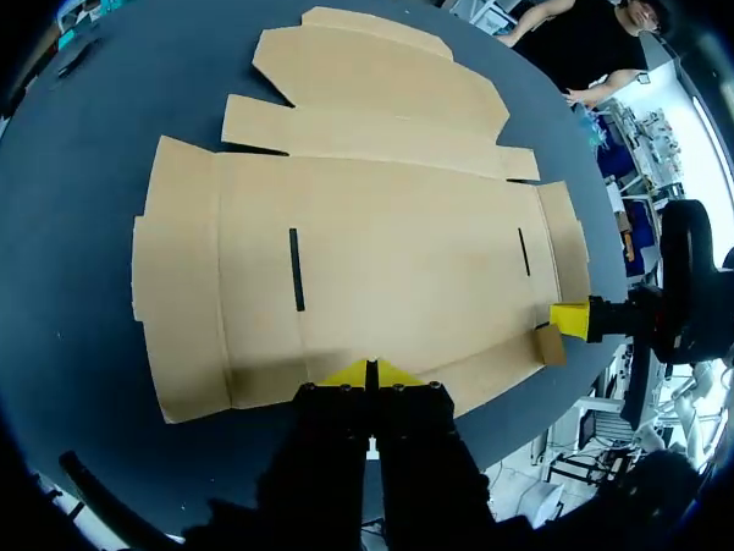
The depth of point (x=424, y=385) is 8.7 cm.
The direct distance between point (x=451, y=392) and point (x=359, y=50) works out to 29.3 cm.
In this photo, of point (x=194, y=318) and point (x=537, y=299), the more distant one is point (x=537, y=299).
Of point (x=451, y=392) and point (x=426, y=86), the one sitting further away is point (x=426, y=86).
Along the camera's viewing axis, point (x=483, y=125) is 20.6 cm out.
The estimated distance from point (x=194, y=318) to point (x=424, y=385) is 10.2 cm.
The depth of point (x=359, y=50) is 17.2 cm.
